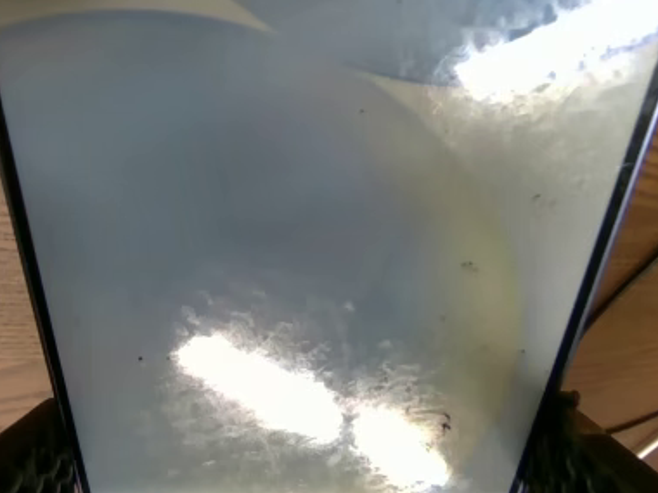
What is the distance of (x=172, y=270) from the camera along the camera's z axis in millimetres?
76

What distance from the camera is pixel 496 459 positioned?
0.09 m

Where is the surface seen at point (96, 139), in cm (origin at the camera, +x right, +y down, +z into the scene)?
(-2.9, -1.3, 6.7)

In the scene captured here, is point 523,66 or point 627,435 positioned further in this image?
point 627,435

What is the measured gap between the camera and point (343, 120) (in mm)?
68

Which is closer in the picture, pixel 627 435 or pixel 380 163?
pixel 380 163

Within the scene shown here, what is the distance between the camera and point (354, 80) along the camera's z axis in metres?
0.07

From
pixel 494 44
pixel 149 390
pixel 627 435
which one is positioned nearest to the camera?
pixel 494 44

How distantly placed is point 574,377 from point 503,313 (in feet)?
1.23

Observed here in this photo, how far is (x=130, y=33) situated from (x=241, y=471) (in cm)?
7.1

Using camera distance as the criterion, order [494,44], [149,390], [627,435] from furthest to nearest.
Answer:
1. [627,435]
2. [149,390]
3. [494,44]

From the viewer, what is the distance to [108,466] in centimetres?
8.2

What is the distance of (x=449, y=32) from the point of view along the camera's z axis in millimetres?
63

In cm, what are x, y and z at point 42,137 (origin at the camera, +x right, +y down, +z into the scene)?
(-3.5, -1.3, 6.6)

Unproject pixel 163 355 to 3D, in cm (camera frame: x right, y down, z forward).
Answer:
(-2.5, 1.6, 8.3)

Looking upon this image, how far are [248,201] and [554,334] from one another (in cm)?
4.8

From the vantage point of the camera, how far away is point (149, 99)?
0.214 feet

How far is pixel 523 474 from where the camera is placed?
83 mm

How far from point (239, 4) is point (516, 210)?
4.3cm

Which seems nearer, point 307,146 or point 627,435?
point 307,146

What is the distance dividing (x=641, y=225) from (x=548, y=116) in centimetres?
28.1

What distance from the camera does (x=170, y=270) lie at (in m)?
0.08

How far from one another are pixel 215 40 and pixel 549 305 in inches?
2.27
